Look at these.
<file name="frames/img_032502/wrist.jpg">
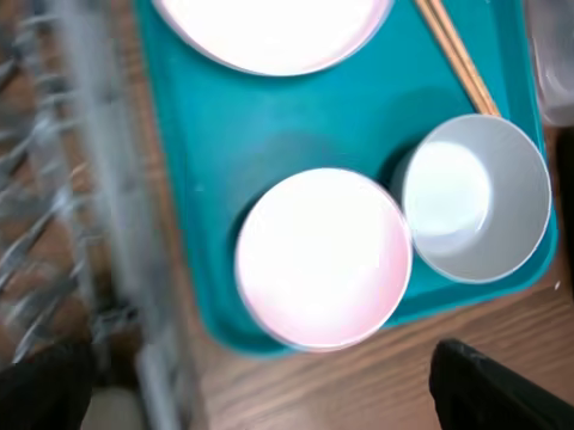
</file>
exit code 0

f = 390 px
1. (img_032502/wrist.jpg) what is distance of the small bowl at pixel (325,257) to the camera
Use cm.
30.2
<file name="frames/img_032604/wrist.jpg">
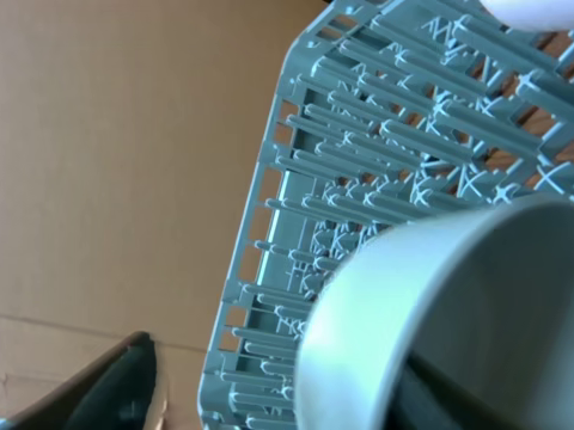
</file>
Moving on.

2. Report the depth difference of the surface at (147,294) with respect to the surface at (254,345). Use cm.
17.6
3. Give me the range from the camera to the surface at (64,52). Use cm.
55.5
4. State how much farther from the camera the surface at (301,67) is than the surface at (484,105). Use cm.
23.1
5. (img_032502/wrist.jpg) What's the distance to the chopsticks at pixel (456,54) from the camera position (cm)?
32.8
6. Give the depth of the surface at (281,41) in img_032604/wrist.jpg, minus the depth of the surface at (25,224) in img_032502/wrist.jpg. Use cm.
43.2
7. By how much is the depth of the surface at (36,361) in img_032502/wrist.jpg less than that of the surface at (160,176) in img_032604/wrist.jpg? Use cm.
53.5
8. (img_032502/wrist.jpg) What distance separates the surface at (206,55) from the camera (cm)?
26.7
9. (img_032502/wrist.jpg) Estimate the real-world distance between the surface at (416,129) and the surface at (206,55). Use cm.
17.7
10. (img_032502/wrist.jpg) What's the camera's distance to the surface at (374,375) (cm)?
32.6
